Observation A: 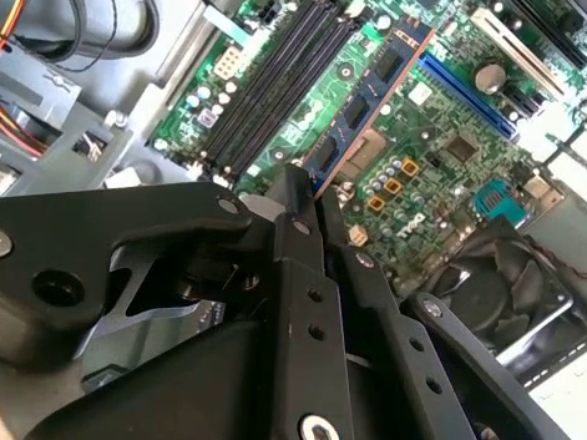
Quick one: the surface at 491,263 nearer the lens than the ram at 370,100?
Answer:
No.
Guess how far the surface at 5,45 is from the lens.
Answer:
Depth: 27.0 cm.
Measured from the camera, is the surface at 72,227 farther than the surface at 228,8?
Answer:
No.
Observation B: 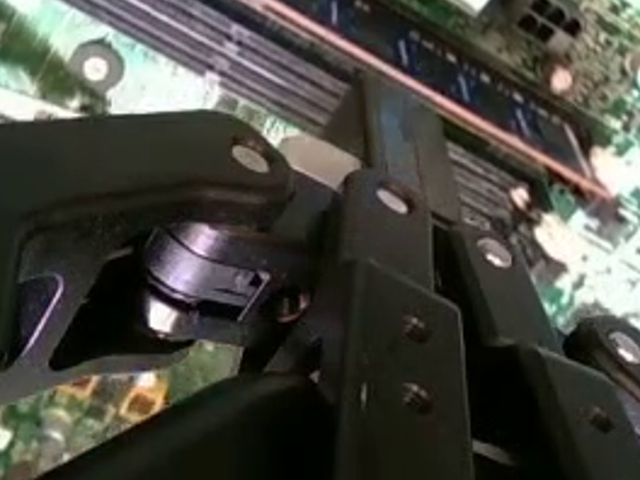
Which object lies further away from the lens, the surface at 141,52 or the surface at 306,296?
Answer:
The surface at 141,52 is the more distant one.
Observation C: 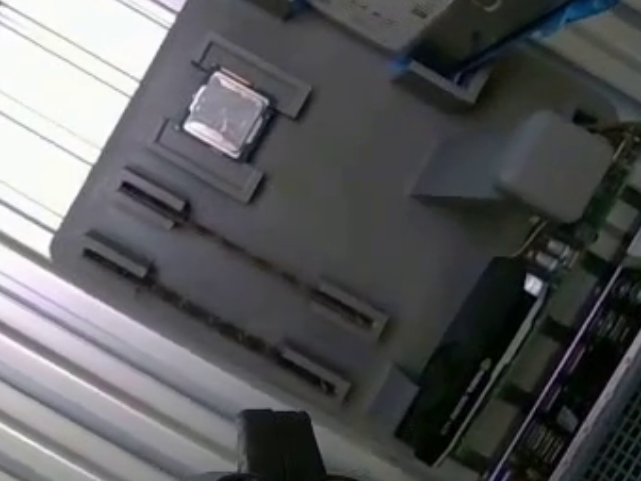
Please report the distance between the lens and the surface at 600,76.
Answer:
Around 39.5 cm.
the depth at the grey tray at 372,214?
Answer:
Approximately 37.4 cm.
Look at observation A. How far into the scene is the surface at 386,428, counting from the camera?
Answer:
Approximately 7.8 cm.
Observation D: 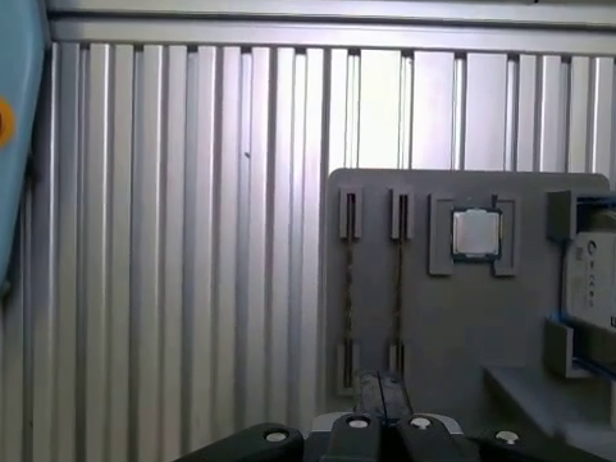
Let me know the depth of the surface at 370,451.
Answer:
The surface at 370,451 sits about 9.8 cm away.
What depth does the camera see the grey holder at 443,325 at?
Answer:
The camera is 36.3 cm from the grey holder at 443,325.
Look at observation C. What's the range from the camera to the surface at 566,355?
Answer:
About 39.1 cm.
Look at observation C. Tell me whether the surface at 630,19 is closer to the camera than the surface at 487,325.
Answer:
No.
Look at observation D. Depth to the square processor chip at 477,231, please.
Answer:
I'd estimate 34.9 cm.
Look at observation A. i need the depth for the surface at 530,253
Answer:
The depth is 29.7 cm.
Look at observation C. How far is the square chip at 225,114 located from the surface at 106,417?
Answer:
About 16.3 cm apart.
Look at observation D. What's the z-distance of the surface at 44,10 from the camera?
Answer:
Depth: 35.9 cm.
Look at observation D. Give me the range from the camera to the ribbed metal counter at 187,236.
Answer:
Roughly 38.0 cm.
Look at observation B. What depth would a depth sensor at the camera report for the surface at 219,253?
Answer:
That's 10.6 cm.
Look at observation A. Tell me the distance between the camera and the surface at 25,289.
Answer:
Somewhere near 6.4 cm.
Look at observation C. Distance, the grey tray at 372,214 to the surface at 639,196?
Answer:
Somewhere around 14.0 cm.
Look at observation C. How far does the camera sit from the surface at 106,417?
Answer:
About 36.9 cm from the camera.
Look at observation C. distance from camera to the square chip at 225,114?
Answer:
About 35.0 cm from the camera.
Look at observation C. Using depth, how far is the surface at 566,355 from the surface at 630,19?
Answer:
Close to 17.3 cm.
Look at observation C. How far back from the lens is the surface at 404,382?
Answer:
Close to 36.3 cm.
